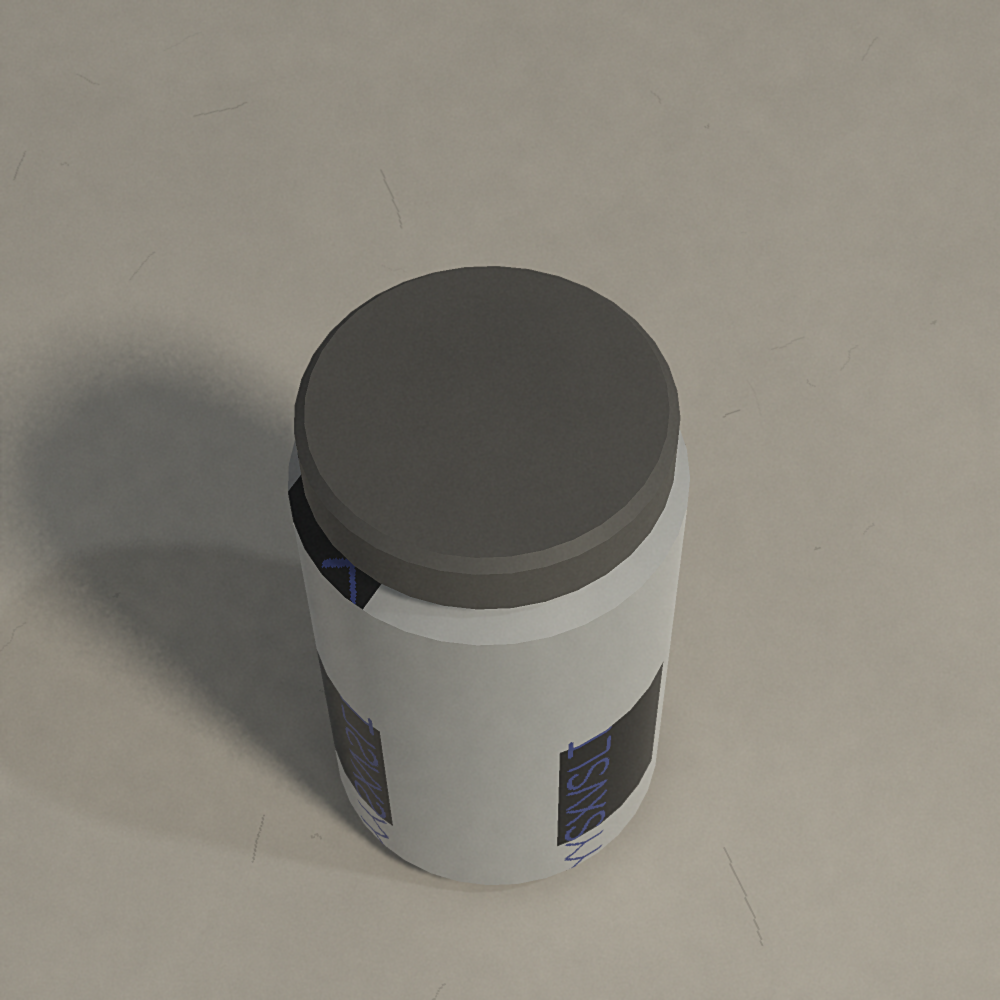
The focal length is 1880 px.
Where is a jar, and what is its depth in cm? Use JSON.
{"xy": [491, 564], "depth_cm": 30.8}
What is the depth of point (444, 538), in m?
0.310
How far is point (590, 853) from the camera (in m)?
0.408
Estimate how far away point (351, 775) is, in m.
0.400
